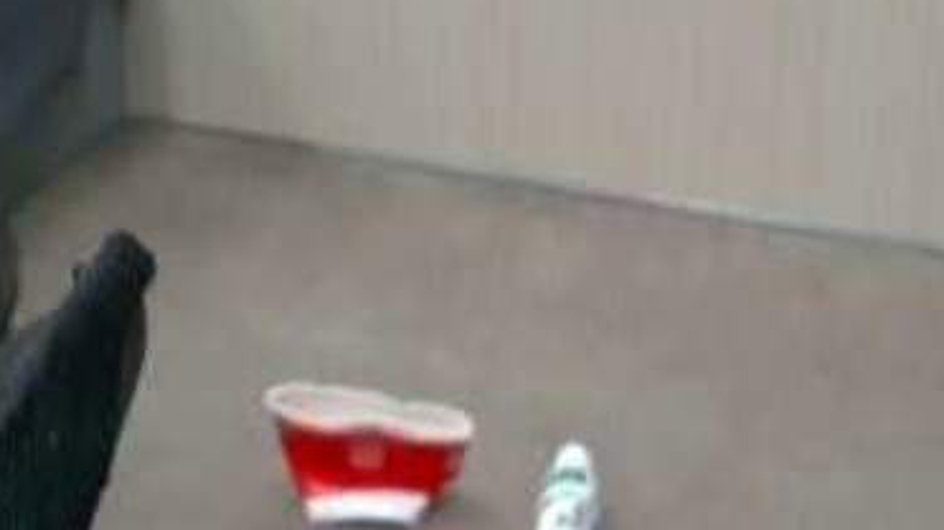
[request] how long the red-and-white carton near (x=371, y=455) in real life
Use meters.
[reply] 0.142 m
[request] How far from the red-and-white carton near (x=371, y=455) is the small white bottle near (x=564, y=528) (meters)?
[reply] 0.166 m
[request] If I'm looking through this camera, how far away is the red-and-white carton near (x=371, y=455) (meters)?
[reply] 0.971 m
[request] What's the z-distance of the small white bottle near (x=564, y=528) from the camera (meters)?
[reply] 0.913 m
